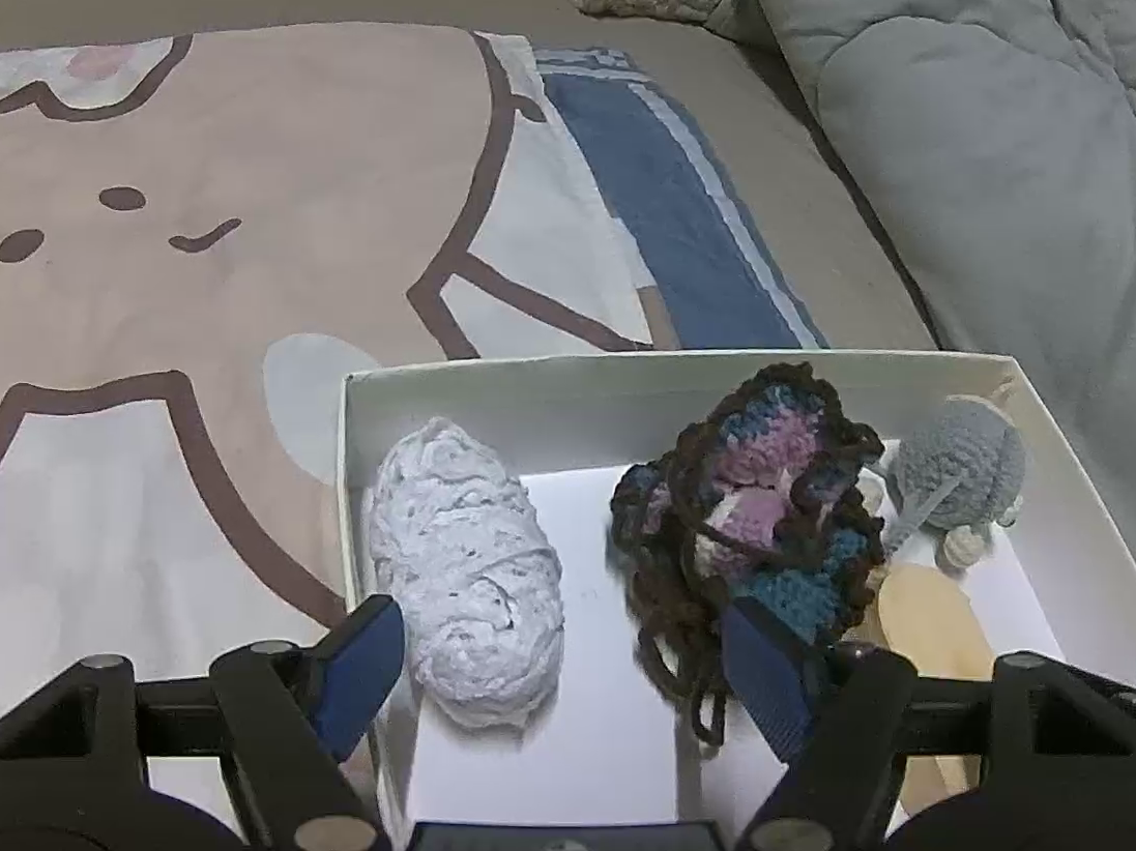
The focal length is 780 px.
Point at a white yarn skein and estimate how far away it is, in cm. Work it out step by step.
Pixel: (464, 557)
Opposite edges: (415, 432), (524, 723)
Span in pixels = √((524 − 415)² + (723 − 432)²) = 311 px
Real span ≈ 8.0 cm
Depth = focal length × real span ÷ span in pixels = 780 × 8.0 ÷ 311 = 20.1 cm
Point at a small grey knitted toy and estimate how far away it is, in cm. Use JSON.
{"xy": [959, 469], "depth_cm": 25.1}
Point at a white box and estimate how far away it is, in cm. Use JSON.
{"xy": [608, 754], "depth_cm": 20.1}
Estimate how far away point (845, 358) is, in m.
0.25
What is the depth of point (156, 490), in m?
0.22
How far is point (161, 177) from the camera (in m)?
0.30
